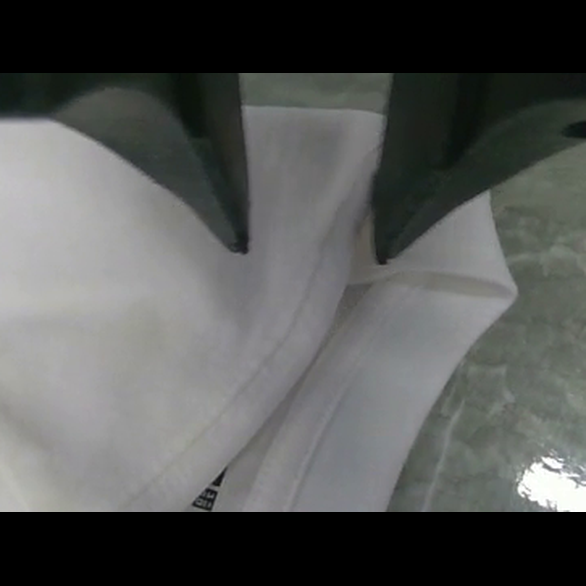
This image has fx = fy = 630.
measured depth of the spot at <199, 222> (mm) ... 173
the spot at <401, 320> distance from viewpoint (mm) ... 157
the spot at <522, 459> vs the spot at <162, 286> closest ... spot at <522, 459>
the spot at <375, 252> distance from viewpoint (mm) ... 148
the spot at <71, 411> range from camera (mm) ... 154
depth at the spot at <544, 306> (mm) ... 154
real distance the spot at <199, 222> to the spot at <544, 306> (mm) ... 92
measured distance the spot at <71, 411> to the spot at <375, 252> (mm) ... 83
